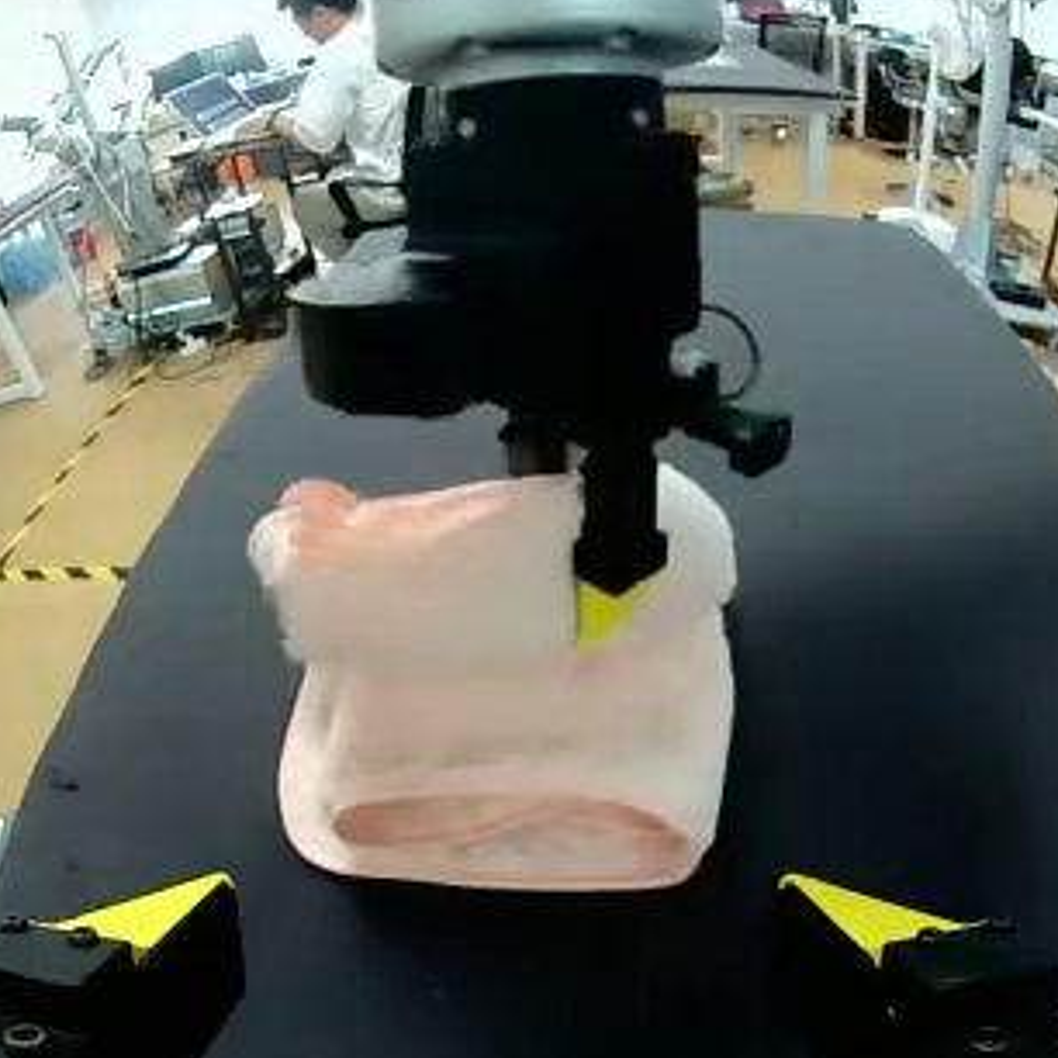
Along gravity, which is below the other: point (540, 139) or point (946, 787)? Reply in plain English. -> It's point (946, 787).
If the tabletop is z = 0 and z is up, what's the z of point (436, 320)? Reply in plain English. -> It's 0.209 m up.
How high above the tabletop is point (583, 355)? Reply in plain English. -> It's 0.189 m up.
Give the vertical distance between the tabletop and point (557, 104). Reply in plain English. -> Its height is 0.254 m.
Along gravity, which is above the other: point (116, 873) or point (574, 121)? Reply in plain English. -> It's point (574, 121).
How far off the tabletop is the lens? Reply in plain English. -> It's 0.288 m up.
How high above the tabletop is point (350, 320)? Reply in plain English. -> It's 0.215 m up.
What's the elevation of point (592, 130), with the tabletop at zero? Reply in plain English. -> It's 0.247 m up.
